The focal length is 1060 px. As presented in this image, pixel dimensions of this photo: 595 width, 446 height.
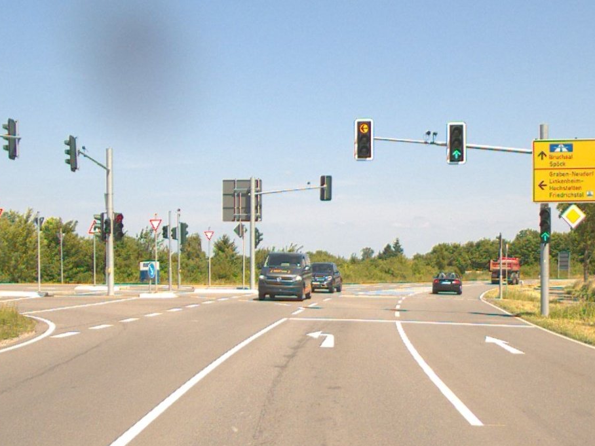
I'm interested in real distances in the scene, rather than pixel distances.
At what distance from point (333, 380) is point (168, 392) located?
2535 mm

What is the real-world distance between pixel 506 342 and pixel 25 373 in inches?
431

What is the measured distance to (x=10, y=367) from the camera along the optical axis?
15.8 metres

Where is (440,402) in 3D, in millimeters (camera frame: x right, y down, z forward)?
(1652, 1972, 12110)

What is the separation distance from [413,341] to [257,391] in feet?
31.0

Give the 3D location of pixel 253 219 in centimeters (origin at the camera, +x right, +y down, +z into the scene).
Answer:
(-244, -17, 5942)

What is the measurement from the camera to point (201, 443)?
30.1ft

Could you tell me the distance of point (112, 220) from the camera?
150ft

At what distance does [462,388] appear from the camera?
13642 mm

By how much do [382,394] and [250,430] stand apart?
123 inches

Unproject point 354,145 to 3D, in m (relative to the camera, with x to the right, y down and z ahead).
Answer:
(1.92, -2.49, 35.73)

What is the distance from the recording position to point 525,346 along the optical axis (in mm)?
21392

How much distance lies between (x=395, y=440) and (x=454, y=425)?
3.43 feet

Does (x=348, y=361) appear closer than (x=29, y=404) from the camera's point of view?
No

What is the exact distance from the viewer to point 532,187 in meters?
35.2

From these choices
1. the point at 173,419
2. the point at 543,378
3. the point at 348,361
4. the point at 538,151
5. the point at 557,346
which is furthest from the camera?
the point at 538,151

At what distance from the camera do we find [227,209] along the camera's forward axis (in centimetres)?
6002

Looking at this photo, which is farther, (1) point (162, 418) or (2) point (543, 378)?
(2) point (543, 378)

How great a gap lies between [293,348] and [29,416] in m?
9.29

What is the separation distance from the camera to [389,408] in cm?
1150

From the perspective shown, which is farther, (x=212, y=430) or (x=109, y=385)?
(x=109, y=385)

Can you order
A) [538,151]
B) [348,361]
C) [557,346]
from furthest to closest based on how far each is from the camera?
[538,151]
[557,346]
[348,361]

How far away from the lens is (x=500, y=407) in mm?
11715
